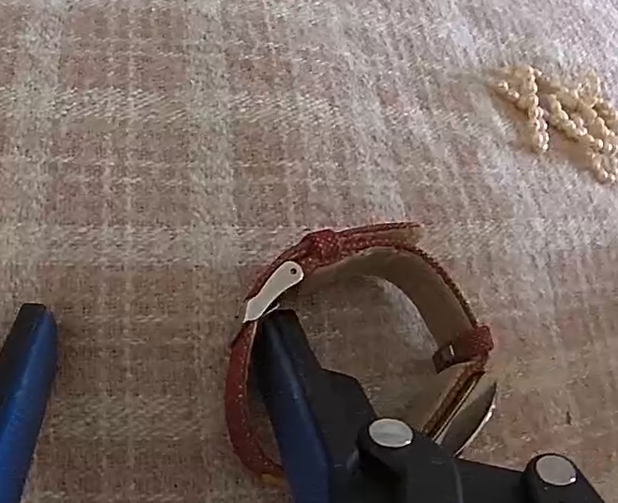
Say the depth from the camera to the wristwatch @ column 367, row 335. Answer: 137 mm
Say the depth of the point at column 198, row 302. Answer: 127 mm
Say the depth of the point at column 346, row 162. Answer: 155 mm
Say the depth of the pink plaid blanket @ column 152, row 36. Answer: 151 mm
